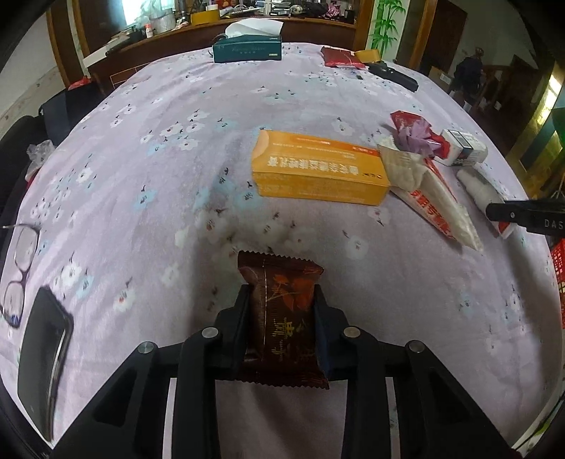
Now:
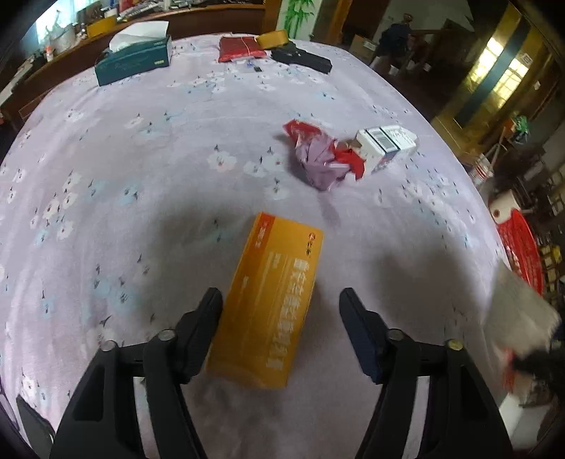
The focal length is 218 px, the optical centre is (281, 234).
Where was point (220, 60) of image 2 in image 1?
[326, 64]
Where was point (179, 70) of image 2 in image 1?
[291, 64]
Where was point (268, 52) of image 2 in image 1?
[366, 66]
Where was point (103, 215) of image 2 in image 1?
[236, 140]
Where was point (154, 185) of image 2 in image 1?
[287, 130]
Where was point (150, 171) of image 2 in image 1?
[282, 121]
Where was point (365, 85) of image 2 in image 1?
[444, 106]
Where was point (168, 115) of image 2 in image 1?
[292, 92]
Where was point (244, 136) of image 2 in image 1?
[357, 118]
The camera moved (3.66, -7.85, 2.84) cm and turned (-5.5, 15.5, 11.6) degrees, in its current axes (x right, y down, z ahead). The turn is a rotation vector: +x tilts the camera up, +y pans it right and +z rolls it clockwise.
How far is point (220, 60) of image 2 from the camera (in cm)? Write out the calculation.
Match in image 1: (326, 64)
Lens distortion: too large to triangulate
Estimated depth ≈ 27.6 cm
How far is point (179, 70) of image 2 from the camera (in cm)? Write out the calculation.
Match in image 1: (291, 64)
Lens distortion: too large to triangulate
Estimated depth ≈ 25.4 cm
